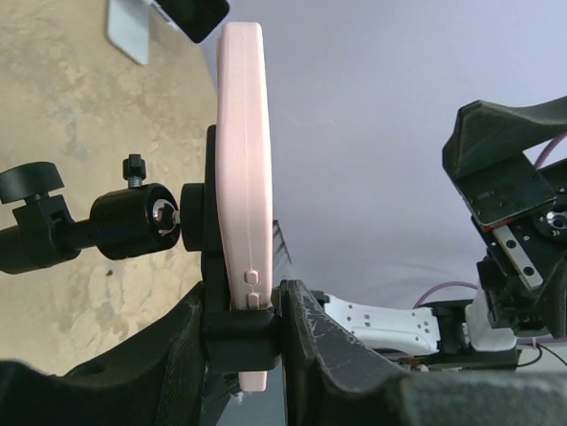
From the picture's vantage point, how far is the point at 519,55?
2.032 feet

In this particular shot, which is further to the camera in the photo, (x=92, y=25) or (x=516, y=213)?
(x=92, y=25)

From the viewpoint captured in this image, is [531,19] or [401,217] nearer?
[531,19]

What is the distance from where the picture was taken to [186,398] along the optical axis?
8.2 centimetres

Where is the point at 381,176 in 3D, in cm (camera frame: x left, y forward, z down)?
(-17.4, 74.3, -6.5)

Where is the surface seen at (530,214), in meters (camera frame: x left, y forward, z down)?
(-0.167, 0.280, 0.001)

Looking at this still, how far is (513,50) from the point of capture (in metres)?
0.620

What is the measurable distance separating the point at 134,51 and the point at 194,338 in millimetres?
517

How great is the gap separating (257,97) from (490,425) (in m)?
0.084

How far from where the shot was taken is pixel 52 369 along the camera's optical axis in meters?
0.339

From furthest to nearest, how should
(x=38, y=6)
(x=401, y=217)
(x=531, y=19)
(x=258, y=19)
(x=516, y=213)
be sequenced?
1. (x=401, y=217)
2. (x=258, y=19)
3. (x=531, y=19)
4. (x=38, y=6)
5. (x=516, y=213)

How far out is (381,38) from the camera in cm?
66.5

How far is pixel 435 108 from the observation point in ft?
2.224

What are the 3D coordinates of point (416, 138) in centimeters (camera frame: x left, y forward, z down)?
(-22.5, 70.2, -12.6)

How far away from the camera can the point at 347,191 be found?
77.0 cm

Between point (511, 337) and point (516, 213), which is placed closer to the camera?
point (516, 213)

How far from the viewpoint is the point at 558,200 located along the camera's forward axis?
27.7 cm

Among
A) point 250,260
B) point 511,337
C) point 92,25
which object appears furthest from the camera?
point 511,337

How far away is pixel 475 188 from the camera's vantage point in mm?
283

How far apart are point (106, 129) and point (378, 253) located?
53.6cm

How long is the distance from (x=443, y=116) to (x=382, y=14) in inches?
7.41

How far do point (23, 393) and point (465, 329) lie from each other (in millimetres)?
646

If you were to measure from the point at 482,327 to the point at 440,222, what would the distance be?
258 millimetres
